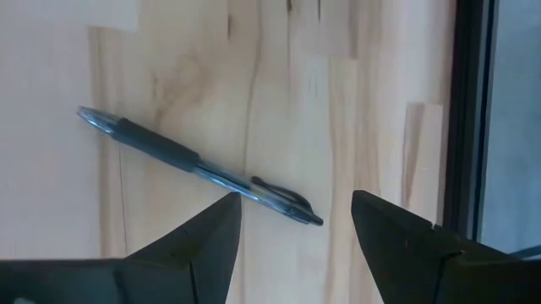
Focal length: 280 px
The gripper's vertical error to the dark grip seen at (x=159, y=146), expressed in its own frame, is 1.2 cm up.
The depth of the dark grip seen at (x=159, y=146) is 13.3 cm.
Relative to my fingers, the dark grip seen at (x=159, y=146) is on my left.
